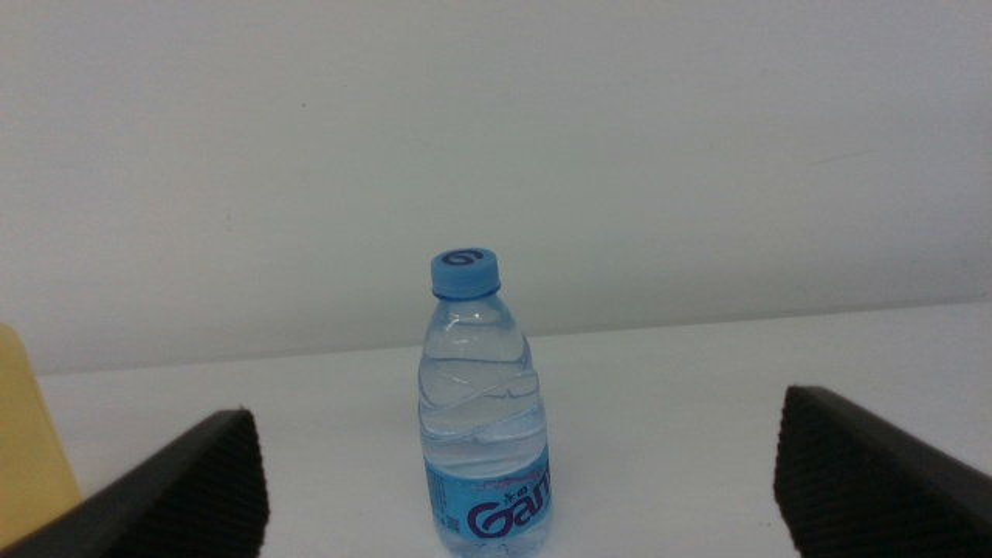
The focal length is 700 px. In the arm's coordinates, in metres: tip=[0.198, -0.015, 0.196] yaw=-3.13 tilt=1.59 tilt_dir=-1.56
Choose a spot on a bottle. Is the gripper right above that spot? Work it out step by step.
Bottle: pixel (484, 433)
Going straight down, the gripper lands: below the image
Error right in the image ≈ -0.016 m
Error up in the image ≈ 0.181 m
Image right, in the arm's axes = (cos(yaw), sin(yaw)) = (cos(-3.13), sin(-3.13)) = (-1.000, -0.012)
Image up, in the arm's axes = (-sin(yaw), cos(yaw)) = (0.012, -1.000)
Move = error right × image right + error up × image up = -0.016 × (-1.000, -0.012) + 0.181 × (0.012, -1.000) = (0.018, -0.181) m
New position = tip + move = (0.198, -0.015) + (0.018, -0.181) = (0.216, -0.196) m
Distance to move = √(0.018² + (-0.181)²) = 0.182 m
Lined up (within 0.02 m)? 0.182 ≥ 0.02, so no
